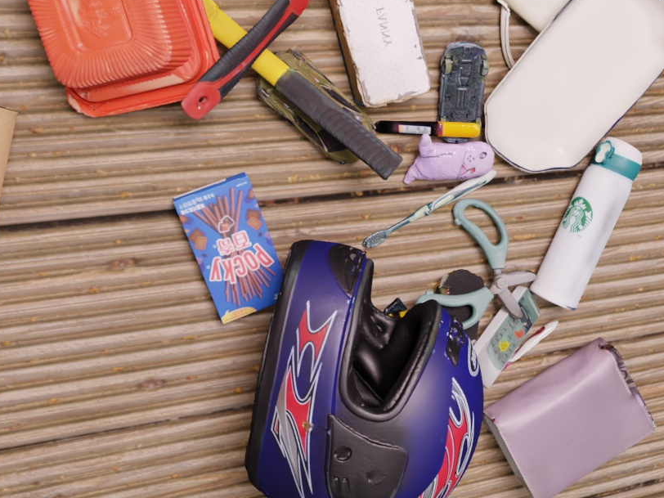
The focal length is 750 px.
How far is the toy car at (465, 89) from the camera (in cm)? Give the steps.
Opposite edges: (467, 42), (458, 122)
Physical size across the line of sight ≈ 9.7 cm
Size in the image = sqrt((467 - 458)^2 + (122 - 42)^2) = 81 px
Depth = focal length * physical size / size in the image = 750 * 9.7 / 81 = 89.8 cm
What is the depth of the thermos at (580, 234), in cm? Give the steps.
Opposite edges: (626, 141), (550, 303)
Physical size across the line of sight ≈ 23.1 cm
Size in the image = sqrt((626 - 550)^2 + (303 - 141)^2) = 179 px
Depth = focal length * physical size / size in the image = 750 * 23.1 / 179 = 96.8 cm
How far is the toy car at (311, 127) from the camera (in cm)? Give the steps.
Opposite edges: (260, 78), (357, 161)
Physical size across the line of sight ≈ 14.4 cm
Size in the image = sqrt((357 - 260)^2 + (161 - 78)^2) = 128 px
Depth = focal length * physical size / size in the image = 750 * 14.4 / 128 = 84.4 cm
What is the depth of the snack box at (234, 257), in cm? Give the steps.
Opposite edges: (208, 184), (257, 311)
Physical size across the line of sight ≈ 15.4 cm
Size in the image = sqrt((257 - 208)^2 + (311 - 184)^2) = 136 px
Depth = focal length * physical size / size in the image = 750 * 15.4 / 136 = 84.9 cm
